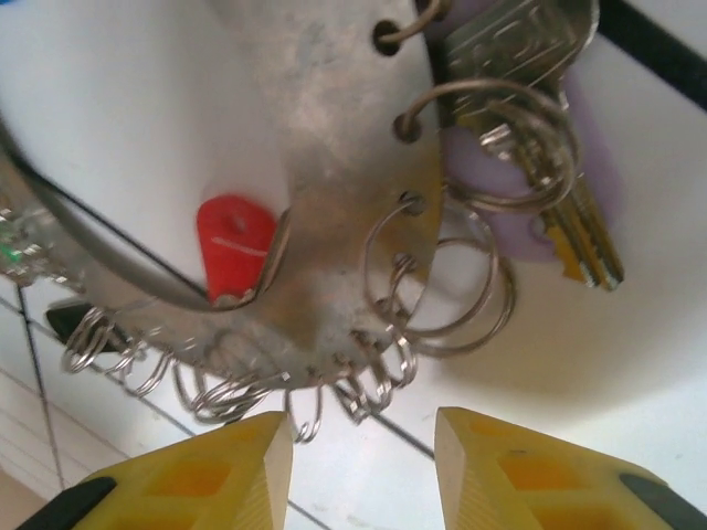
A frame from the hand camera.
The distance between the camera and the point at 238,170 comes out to 8.7 cm.
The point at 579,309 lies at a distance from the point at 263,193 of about 6.3 cm.
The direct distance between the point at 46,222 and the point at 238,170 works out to 7.3 cm.
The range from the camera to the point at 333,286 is 8.8 cm.
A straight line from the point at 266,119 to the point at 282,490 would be 7.0 cm long.
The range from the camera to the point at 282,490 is 8.5 cm.
